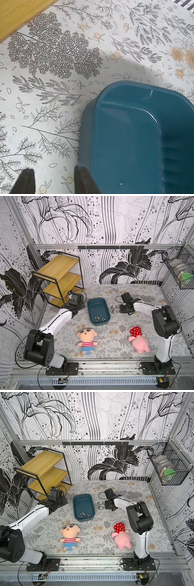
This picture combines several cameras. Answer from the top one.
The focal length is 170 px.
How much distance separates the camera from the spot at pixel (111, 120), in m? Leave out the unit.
0.282

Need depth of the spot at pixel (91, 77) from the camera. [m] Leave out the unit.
0.282

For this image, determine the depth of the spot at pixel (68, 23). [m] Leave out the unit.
0.276

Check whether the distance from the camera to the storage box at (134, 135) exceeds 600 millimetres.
No.

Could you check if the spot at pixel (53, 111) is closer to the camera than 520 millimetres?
Yes.

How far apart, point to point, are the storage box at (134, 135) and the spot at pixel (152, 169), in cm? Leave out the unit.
5.2

